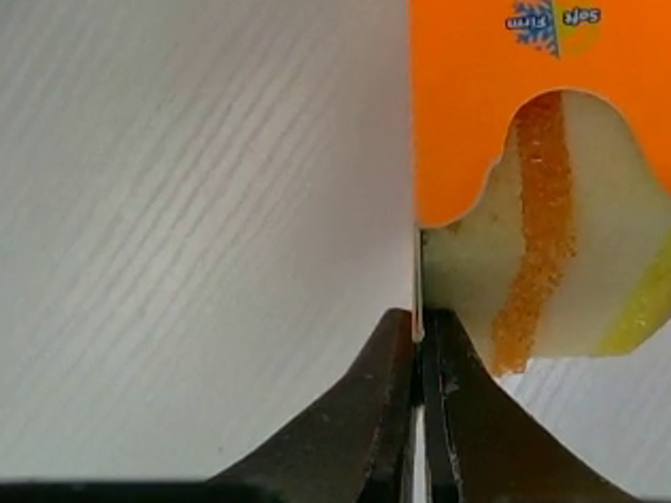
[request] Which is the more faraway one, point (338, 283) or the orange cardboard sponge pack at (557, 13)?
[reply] Point (338, 283).
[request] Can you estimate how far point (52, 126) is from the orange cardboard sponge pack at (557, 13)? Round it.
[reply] 15 centimeters.
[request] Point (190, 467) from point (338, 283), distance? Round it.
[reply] 7 centimeters.
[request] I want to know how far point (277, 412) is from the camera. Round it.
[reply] 24 centimeters.
